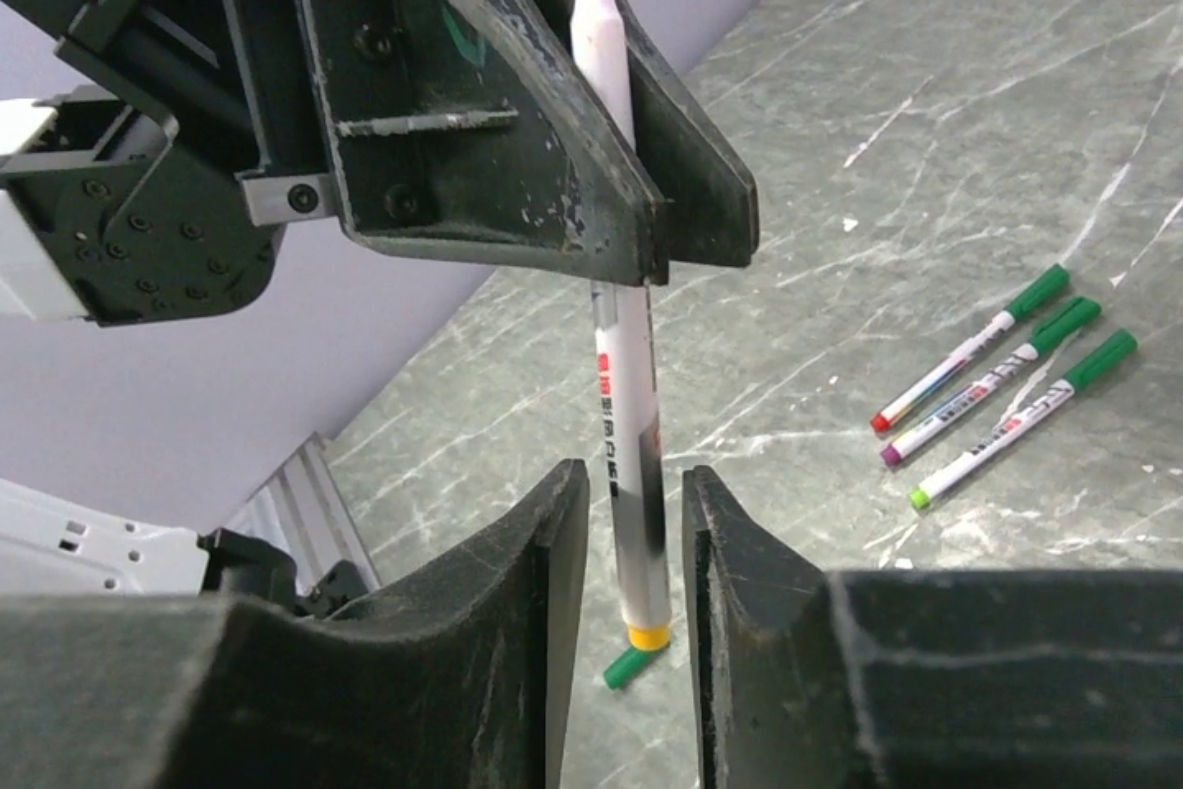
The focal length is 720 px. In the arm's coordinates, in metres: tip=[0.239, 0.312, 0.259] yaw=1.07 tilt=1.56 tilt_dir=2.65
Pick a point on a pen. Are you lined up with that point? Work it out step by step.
Pen: pixel (628, 428)
Spot straight below the gripper: (913, 746)
Error right in the image ≈ 0.012 m (as if seen from straight overhead; perspective puts the point's pixel left of the landing spot)
Error up in the image ≈ -0.005 m (as if seen from straight overhead; perspective puts the point's pixel above the landing spot)
Image right, in the arm's axes = (cos(yaw), sin(yaw)) = (cos(1.07), sin(1.07)) = (0.480, 0.877)
Image up, in the arm's axes = (-sin(yaw), cos(yaw)) = (-0.877, 0.480)
Move = error right × image right + error up × image up = 0.012 × (0.480, 0.877) + (-0.005) × (-0.877, 0.480) = (0.010, 0.008) m
New position = tip + move = (0.239, 0.312) + (0.010, 0.008) = (0.249, 0.320) m
Length of the move = √(0.010² + 0.008²) = 0.013 m
Lined up (within 0.02 m)? 0.013 < 0.02, so yes
